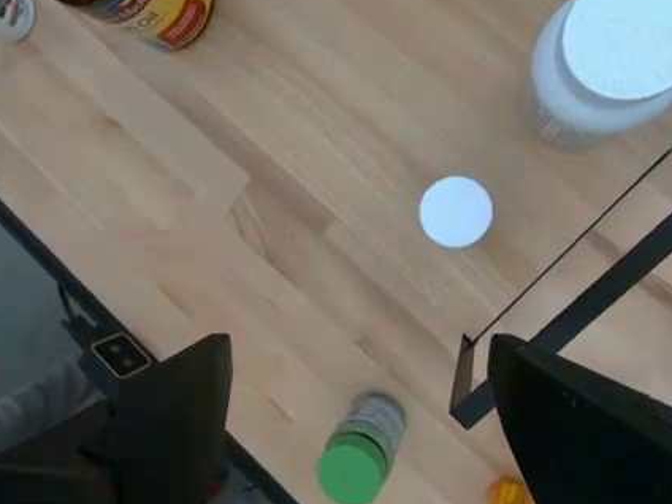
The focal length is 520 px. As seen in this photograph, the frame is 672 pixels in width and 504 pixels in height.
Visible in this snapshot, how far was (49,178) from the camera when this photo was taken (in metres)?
0.502

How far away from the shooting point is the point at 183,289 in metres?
0.469

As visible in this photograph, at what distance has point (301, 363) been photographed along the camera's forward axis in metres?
0.443

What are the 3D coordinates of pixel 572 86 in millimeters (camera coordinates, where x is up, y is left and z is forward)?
(69, -98, 217)

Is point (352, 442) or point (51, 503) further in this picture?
point (352, 442)

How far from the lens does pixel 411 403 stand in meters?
0.419

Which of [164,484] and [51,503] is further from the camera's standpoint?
[164,484]

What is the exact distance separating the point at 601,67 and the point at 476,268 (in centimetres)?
17.1

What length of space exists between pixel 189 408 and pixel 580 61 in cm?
20.0

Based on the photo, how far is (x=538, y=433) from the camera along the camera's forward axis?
88mm

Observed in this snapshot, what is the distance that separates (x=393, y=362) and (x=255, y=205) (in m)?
0.176

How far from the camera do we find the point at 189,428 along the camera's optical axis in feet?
0.257

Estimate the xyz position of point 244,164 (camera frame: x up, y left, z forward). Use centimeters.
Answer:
(7.5, 7.8, 44.0)

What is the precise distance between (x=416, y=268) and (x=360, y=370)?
114mm

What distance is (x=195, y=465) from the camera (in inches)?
3.24

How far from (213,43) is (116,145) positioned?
0.501ft

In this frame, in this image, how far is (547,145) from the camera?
0.329 m

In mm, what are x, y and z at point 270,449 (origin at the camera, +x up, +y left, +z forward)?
(-179, 60, 458)

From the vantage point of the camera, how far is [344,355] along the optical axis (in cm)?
43.1

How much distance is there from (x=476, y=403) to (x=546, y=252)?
0.506ft

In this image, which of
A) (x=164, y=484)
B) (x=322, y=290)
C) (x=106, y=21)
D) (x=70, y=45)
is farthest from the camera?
(x=70, y=45)

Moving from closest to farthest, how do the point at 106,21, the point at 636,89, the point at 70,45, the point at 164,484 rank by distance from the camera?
the point at 164,484, the point at 636,89, the point at 106,21, the point at 70,45

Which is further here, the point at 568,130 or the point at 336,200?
the point at 336,200
